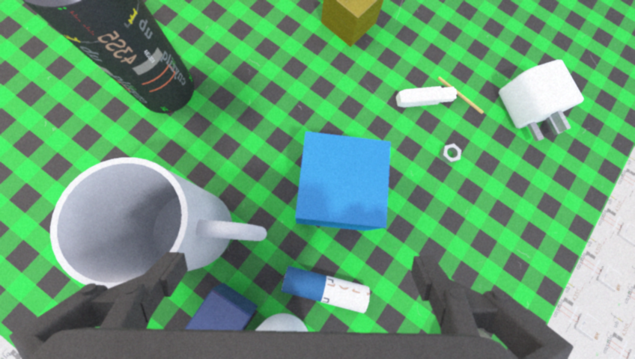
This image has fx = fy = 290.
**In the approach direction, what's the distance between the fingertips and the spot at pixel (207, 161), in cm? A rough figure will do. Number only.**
15

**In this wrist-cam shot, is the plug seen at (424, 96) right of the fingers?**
Yes

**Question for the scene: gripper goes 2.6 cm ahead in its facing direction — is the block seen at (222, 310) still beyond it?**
Yes

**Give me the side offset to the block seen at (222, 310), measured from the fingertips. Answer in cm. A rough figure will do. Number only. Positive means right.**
-6

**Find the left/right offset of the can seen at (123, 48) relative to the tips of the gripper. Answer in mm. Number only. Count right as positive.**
-118

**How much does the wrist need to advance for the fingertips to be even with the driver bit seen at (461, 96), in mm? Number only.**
205

